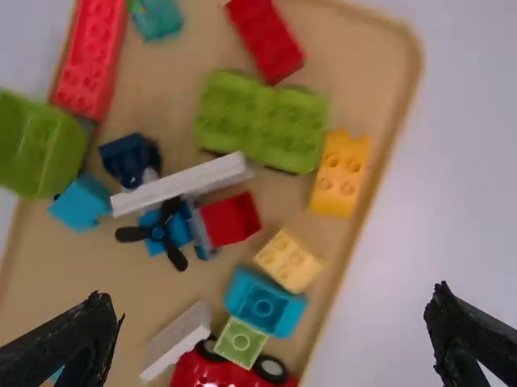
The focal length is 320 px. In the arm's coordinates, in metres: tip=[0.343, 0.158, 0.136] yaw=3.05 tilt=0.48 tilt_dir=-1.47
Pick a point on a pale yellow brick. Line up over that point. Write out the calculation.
Pale yellow brick: at (288, 260)
Spot straight below the gripper: (285, 243)
Error right in the image ≈ 0.003 m
Error up in the image ≈ -0.013 m
Image right, in the arm's axes = (cos(yaw), sin(yaw)) = (cos(3.05), sin(3.05)) = (-0.996, 0.091)
Image up, in the arm's axes = (-sin(yaw), cos(yaw)) = (-0.091, -0.996)
Move = error right * image right + error up * image up = 0.003 * (-0.996, 0.091) + (-0.013) * (-0.091, -0.996) = (-0.002, 0.013) m
Goal = tip + move = (0.343, 0.158) + (-0.002, 0.013) = (0.341, 0.171) m
Length of the move = sqrt((-0.002)^2 + 0.013^2) = 0.013 m
Already lined up (within 0.02 m)? 0.013 < 0.02, so yes
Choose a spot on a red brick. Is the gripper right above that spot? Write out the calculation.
Red brick: at (266, 41)
Spot straight below the gripper: (285, 243)
Error right in the image ≈ -0.012 m
Error up in the image ≈ 0.149 m
Image right, in the arm's axes = (cos(yaw), sin(yaw)) = (cos(3.05), sin(3.05)) = (-0.996, 0.091)
Image up, in the arm's axes = (-sin(yaw), cos(yaw)) = (-0.091, -0.996)
Move = error right * image right + error up * image up = -0.012 * (-0.996, 0.091) + 0.149 * (-0.091, -0.996) = (-0.002, -0.149) m
Goal = tip + move = (0.343, 0.158) + (-0.002, -0.149) = (0.341, 0.009) m
Length of the move = sqrt((-0.002)^2 + (-0.149)^2) = 0.149 m
Lined up (within 0.02 m)? 0.149 >= 0.02, so no
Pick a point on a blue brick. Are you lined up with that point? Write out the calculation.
Blue brick: at (266, 302)
Spot straight below the gripper: (285, 243)
Error right in the image ≈ -0.015 m
Error up in the image ≈ -0.047 m
Image right, in the arm's axes = (cos(yaw), sin(yaw)) = (cos(3.05), sin(3.05)) = (-0.996, 0.091)
Image up, in the arm's axes = (-sin(yaw), cos(yaw)) = (-0.091, -0.996)
Move = error right * image right + error up * image up = -0.015 * (-0.996, 0.091) + (-0.047) * (-0.091, -0.996) = (0.019, 0.045) m
Goal = tip + move = (0.343, 0.158) + (0.019, 0.045) = (0.362, 0.203) m
Length of the move = sqrt(0.019^2 + 0.045^2) = 0.049 m
Lined up (within 0.02 m)? 0.049 >= 0.02, so no
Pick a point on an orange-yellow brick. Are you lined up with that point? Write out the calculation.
Orange-yellow brick: at (339, 174)
Spot straight below the gripper: (285, 243)
Error right in the image ≈ 0.041 m
Error up in the image ≈ 0.051 m
Image right, in the arm's axes = (cos(yaw), sin(yaw)) = (cos(3.05), sin(3.05)) = (-0.996, 0.091)
Image up, in the arm's axes = (-sin(yaw), cos(yaw)) = (-0.091, -0.996)
Move = error right * image right + error up * image up = 0.041 * (-0.996, 0.091) + 0.051 * (-0.091, -0.996) = (-0.045, -0.047) m
Goal = tip + move = (0.343, 0.158) + (-0.045, -0.047) = (0.298, 0.111) m
Length of the move = sqrt((-0.045)^2 + (-0.047)^2) = 0.065 m
Lined up (within 0.02 m)? 0.065 >= 0.02, so no
